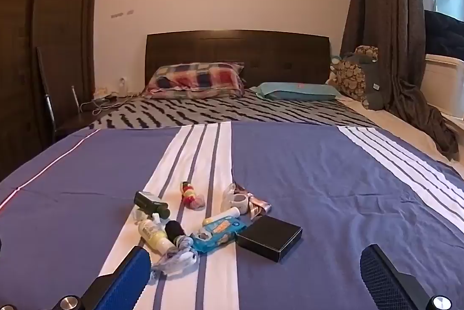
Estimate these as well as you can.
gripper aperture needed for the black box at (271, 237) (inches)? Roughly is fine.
About 3in.
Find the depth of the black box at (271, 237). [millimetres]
369mm from the camera.
